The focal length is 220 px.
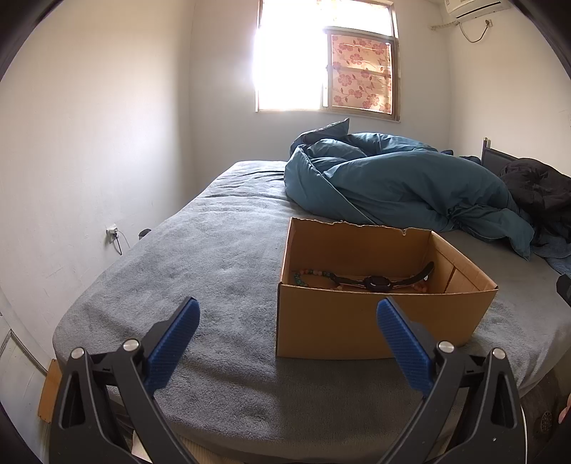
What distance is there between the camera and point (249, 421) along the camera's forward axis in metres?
0.167

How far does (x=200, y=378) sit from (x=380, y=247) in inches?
14.54

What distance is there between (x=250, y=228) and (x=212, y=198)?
0.343 metres

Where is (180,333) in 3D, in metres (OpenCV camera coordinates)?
(-0.045, 0.039, 0.080)

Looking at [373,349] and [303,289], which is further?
[373,349]

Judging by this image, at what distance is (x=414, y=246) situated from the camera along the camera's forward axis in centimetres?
38.7

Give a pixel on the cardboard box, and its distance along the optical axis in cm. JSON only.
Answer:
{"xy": [333, 321], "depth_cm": 21.0}

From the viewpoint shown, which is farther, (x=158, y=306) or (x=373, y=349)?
(x=158, y=306)

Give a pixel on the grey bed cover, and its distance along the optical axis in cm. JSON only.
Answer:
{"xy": [214, 271], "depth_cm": 39.8}

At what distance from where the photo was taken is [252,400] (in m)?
0.189

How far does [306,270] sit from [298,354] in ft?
0.672

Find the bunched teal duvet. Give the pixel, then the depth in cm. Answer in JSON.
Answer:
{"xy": [400, 182], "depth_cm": 61.4}

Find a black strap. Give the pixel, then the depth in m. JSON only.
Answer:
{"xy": [378, 282], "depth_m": 0.377}

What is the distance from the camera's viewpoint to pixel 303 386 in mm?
207

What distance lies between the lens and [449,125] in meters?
1.561

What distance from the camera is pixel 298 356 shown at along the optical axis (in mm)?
238

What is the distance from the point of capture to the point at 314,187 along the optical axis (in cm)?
71.5

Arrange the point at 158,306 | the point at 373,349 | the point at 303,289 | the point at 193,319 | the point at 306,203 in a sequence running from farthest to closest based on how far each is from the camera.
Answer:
the point at 306,203 > the point at 158,306 > the point at 373,349 > the point at 303,289 > the point at 193,319

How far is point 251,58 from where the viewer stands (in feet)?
4.863

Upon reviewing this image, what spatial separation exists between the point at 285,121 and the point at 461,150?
1728 mm

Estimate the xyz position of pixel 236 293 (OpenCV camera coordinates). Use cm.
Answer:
(-8.1, 8.6, 34.7)
